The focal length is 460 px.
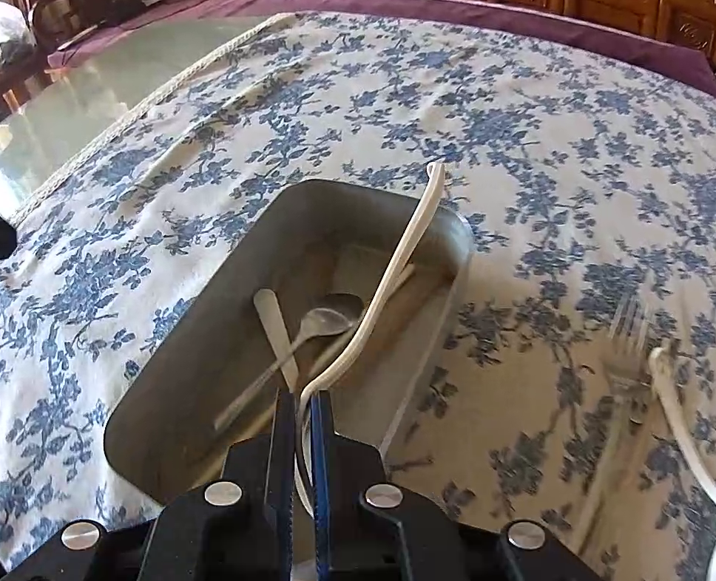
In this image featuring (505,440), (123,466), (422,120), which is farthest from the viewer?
(422,120)

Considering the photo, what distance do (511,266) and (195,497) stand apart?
0.265 meters

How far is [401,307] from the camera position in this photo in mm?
279

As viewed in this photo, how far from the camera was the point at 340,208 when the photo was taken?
0.961 feet

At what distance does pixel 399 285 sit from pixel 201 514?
227 mm

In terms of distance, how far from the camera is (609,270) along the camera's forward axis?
288 millimetres

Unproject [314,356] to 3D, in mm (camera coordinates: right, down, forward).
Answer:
(-25, 38, 259)

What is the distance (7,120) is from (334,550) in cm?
88.5

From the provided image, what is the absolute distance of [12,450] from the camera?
22.3 centimetres

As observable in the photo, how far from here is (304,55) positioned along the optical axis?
55.3 cm

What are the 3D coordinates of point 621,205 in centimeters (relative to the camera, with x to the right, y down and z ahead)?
(21.9, -6.9, 32.7)

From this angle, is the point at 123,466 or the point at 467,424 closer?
the point at 123,466

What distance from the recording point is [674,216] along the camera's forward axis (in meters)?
0.316

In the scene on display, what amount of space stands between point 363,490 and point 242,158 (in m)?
0.376

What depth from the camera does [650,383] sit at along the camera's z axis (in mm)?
233

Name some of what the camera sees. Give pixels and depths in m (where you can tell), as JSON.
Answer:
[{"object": "counter", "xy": [600, 148], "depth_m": 0.381}, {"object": "white plastic fork", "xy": [382, 276]}, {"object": "metal tray", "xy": [186, 365], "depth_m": 0.228}]

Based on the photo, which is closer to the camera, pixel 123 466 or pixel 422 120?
pixel 123 466

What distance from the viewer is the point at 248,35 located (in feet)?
2.056
